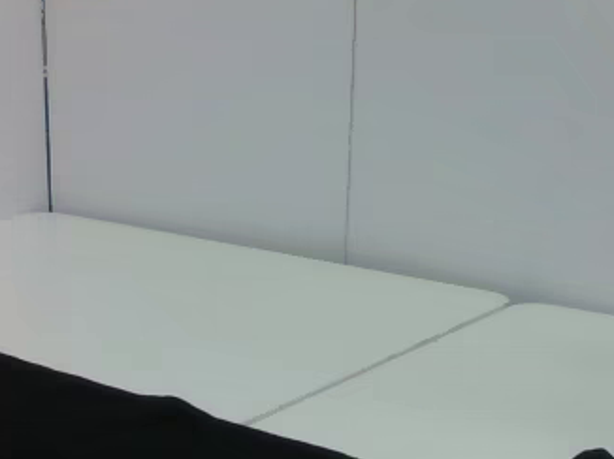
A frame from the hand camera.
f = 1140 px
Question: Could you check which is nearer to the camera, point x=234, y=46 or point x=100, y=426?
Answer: point x=100, y=426

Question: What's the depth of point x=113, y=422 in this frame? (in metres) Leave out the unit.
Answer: 0.623

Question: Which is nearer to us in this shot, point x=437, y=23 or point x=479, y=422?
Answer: point x=479, y=422

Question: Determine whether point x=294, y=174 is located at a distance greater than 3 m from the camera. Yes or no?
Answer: no

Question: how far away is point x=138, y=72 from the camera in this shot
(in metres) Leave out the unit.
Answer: 1.137

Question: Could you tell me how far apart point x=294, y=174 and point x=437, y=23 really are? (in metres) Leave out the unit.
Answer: 0.194

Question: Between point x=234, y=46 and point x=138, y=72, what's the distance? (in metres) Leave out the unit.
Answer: 0.120

